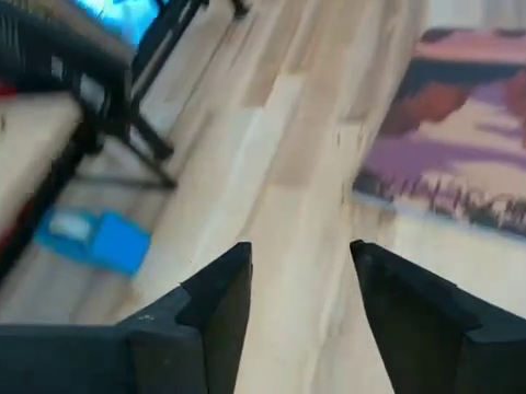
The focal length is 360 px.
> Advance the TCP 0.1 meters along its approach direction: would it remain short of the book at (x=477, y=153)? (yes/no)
yes
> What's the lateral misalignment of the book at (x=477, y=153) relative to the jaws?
166 millimeters right, more or less.
